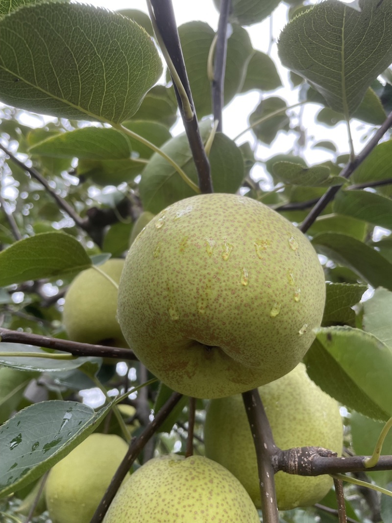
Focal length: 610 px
Looking at the pear stem located at <190, 428>, how wide is it? Use m. Number only. -> 0.003
From this vantage point, how far off is the yellow-green pear located at <219, 295>? Use m. Number only. -> 0.218
Tell me the width of the yellow-green pear located at <219, 295> in the real world. Use m. Number only. -> 0.079
The pear stem located at <190, 428> is how far from the camera? Use m. Number only. -> 0.273
